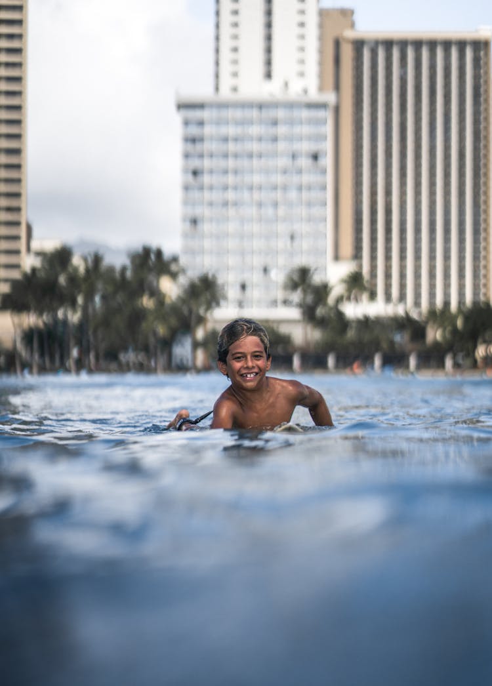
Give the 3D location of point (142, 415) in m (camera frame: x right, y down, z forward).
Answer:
(-1.65, 1.15, 10.63)

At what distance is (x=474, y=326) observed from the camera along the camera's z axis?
75375 mm

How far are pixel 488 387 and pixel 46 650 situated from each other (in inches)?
1163

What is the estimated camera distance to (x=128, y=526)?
2.28m

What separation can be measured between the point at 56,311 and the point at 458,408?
57967mm

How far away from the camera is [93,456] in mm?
3936

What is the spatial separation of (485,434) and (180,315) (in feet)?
232

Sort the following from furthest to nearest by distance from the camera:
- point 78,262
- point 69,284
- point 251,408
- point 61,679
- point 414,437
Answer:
point 78,262 > point 69,284 > point 251,408 > point 414,437 > point 61,679

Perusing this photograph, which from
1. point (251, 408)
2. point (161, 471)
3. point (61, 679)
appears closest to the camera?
point (61, 679)

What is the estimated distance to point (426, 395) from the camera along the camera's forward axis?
18375 millimetres

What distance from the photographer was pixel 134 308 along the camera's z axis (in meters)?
67.7

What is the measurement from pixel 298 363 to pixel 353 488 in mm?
75491

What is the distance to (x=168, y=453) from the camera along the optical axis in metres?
4.03

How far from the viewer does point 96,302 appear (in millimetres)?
69250

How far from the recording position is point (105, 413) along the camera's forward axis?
35.7 feet

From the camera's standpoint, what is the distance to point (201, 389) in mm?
25359

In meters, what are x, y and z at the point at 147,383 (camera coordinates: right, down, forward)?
(-4.97, 2.06, 33.78)

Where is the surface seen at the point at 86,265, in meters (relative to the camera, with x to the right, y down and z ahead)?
(-15.58, -7.61, 65.75)

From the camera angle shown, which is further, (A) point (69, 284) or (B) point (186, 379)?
(A) point (69, 284)

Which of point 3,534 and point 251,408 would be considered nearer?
point 3,534

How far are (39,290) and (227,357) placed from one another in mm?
61092

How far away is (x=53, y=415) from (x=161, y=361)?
6985cm

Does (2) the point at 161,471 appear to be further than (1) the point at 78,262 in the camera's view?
No
